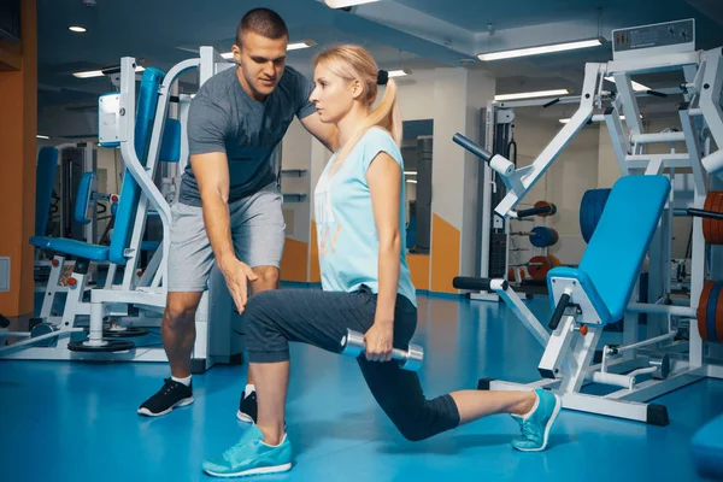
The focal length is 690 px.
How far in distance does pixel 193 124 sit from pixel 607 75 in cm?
242

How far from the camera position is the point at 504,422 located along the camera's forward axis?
2635 mm

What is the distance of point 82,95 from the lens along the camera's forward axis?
11969 millimetres

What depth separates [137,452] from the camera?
6.98 ft

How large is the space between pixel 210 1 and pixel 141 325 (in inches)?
139

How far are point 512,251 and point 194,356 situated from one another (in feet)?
24.4

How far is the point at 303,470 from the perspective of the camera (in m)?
2.00

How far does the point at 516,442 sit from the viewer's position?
226cm

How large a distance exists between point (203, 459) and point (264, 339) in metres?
0.54

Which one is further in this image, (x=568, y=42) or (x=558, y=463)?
(x=568, y=42)

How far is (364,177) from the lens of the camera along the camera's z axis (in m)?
1.74

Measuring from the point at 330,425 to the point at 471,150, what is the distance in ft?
4.69

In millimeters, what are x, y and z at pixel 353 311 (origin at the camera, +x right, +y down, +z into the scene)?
(-20, 179, 1743)

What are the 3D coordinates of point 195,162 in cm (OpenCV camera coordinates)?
(-51, -24, 213)

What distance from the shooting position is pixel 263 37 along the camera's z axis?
2094mm

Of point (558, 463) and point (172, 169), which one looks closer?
point (558, 463)

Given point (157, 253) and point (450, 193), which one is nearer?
point (157, 253)

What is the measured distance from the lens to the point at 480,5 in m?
6.71

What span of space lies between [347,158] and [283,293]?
39 cm

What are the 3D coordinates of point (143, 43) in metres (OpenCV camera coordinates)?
(-2.74, -2.48, 8.62)

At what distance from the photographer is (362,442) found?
230 cm

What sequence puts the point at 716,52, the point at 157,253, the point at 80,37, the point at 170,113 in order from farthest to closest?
the point at 80,37 → the point at 170,113 → the point at 157,253 → the point at 716,52

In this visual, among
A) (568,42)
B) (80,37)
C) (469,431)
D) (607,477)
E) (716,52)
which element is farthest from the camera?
(80,37)
